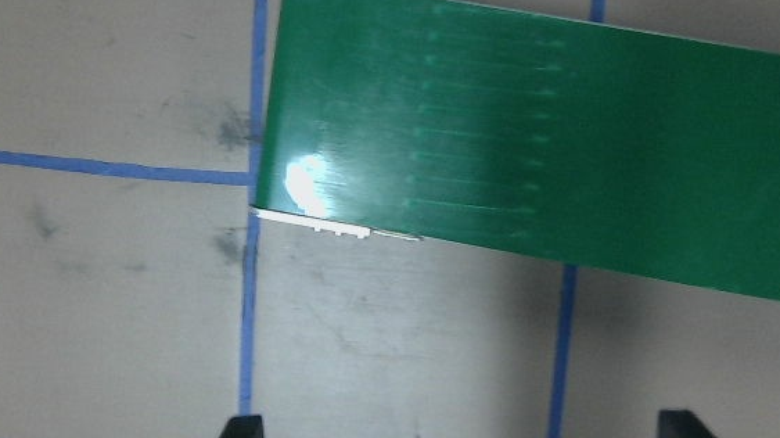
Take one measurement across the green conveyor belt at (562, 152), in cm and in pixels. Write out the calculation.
Actual size ≈ 14.7 cm
Endpoints: (545, 257), (585, 22)
Size in the image = √((585 − 545)² + (257 − 22)²) = 238 px
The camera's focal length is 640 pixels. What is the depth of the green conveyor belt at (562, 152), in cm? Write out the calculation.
Distance = focal length × actual size ÷ size in the image = 640 × 14.7 ÷ 238 = 39.5 cm
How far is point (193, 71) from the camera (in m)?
0.479
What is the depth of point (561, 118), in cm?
39.7
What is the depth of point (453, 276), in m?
0.484
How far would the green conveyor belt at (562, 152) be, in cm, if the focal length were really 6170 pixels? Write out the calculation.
Distance = focal length × actual size ÷ size in the image = 6170 × 14.7 ÷ 238 = 381.1 cm
